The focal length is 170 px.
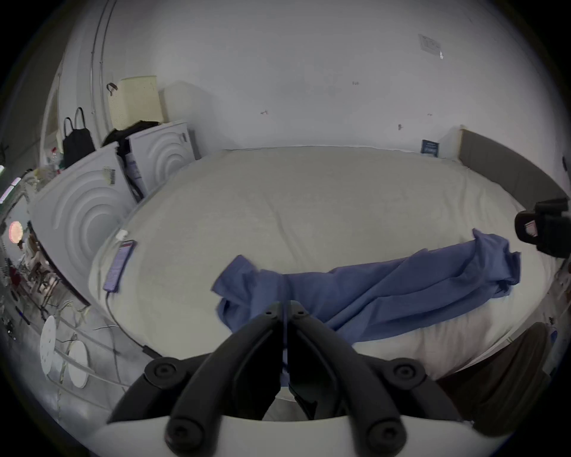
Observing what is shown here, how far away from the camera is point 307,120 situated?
3.300 ft

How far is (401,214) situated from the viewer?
354mm

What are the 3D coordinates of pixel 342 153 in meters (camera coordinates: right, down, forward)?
(0.299, -0.404, 0.809)

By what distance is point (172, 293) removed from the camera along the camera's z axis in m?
0.248

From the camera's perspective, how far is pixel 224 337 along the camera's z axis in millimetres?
194

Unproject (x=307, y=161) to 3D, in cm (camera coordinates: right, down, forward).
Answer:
(9.4, -29.7, 70.0)

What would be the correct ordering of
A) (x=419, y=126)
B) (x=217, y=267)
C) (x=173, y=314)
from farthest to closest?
1. (x=419, y=126)
2. (x=217, y=267)
3. (x=173, y=314)

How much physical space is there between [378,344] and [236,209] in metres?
0.417

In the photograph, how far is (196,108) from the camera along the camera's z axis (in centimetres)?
100.6

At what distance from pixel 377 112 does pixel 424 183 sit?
2.480ft

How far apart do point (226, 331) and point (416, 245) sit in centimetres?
37.1

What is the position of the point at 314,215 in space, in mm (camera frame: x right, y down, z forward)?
(64, -30, 377)

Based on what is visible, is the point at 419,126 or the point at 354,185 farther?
the point at 419,126

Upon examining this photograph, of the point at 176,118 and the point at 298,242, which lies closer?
the point at 298,242

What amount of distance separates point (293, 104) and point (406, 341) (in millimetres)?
1287

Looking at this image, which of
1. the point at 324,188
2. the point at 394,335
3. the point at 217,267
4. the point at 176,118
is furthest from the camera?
the point at 176,118

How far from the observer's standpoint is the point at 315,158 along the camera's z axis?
730 mm

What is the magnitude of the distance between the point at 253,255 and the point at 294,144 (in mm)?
1067

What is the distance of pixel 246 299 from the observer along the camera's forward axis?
20.0 centimetres

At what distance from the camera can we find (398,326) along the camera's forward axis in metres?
0.166

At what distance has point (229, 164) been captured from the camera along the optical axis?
77.6 centimetres

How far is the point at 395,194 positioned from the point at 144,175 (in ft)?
3.846

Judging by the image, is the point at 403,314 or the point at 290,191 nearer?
the point at 403,314
